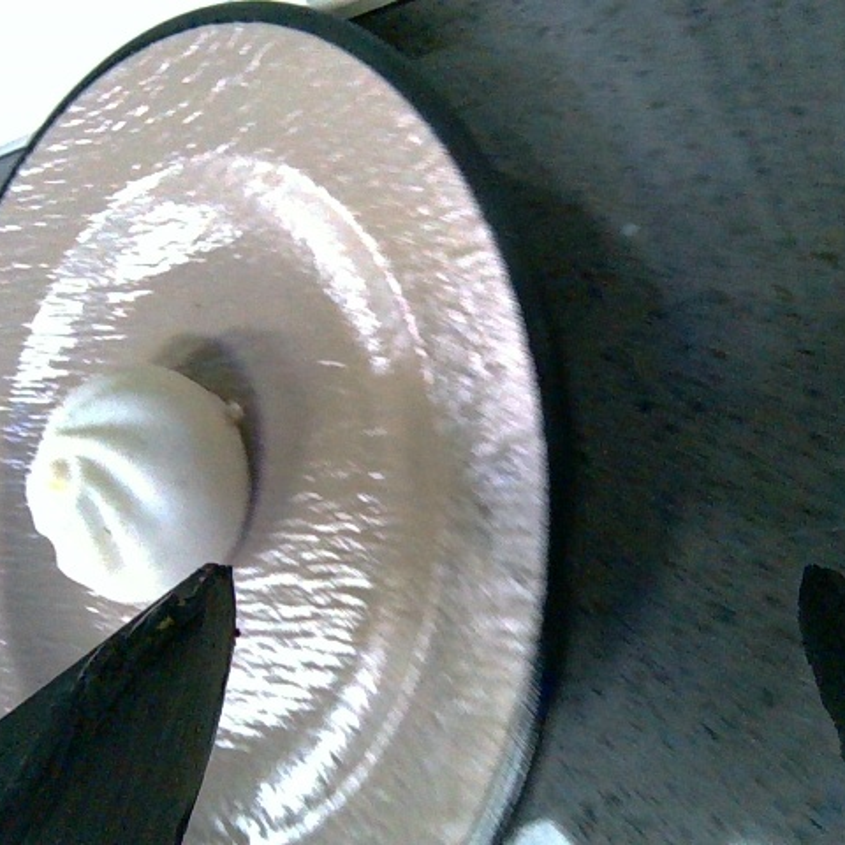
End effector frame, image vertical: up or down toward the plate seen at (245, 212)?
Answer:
up
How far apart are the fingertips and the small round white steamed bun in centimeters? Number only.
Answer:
9.2
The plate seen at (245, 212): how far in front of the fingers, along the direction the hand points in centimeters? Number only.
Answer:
9.7
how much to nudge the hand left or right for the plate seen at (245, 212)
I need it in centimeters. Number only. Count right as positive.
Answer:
-5.6
